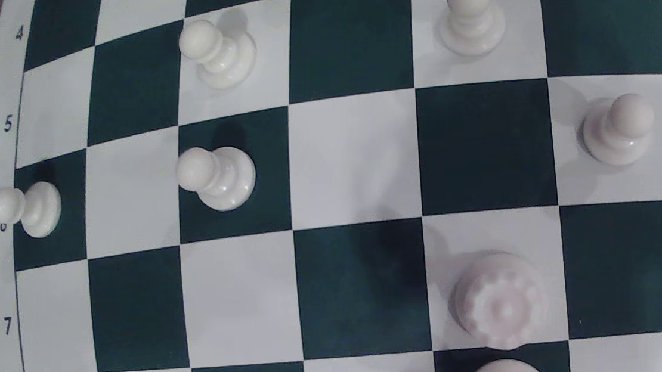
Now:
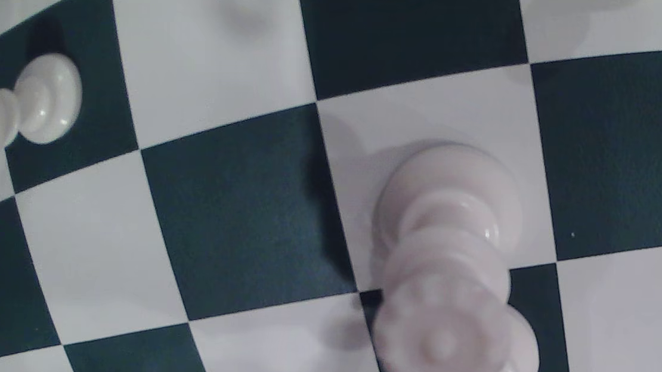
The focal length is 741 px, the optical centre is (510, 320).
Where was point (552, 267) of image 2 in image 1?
[565, 343]
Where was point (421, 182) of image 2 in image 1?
[486, 270]
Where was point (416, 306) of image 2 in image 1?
[492, 284]
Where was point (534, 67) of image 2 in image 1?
[561, 208]
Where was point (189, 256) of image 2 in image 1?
[315, 311]
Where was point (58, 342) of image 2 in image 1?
[187, 365]
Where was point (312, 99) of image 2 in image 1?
[420, 214]
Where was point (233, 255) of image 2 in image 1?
[348, 314]
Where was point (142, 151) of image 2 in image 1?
[294, 231]
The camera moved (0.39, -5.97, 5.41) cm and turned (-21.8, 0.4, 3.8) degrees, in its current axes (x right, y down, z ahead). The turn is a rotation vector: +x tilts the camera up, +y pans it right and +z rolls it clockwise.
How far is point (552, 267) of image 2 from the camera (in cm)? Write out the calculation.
Same point in image 1: (565, 343)
Lens distortion: small
With the camera's turn undone = (565, 343) rotated by (21.8, -0.4, -3.8) degrees = (555, 46)
Parallax in y = 46 - 267 = -221 px
Pixels from centre = 46 - 320 = -274 px
Depth = (focal length × move down - pixels from centre × move ahead) / parallax = (741 × (-5.97) - (-274) × 5.41) / (-221) = (-4423.77 - (-1482.34)) / (-221) = -2941.43 / (-221) = 13.3 cm
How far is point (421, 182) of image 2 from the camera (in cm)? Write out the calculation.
Same point in image 1: (486, 270)
Lens distortion: small
With the camera's turn undone = (486, 270) rotated by (21.8, -0.4, -3.8) degrees = (464, -34)
Parallax in y = -34 - 182 = -216 px
Pixels from centre = -34 - 320 = -354 px
Depth = (focal length × move down - pixels from centre × move ahead) / parallax = (741 × (-5.97) - (-354) × 5.41) / (-216) = (-4423.77 - (-1915.14)) / (-216) = -2508.63 / (-216) = 11.6 cm
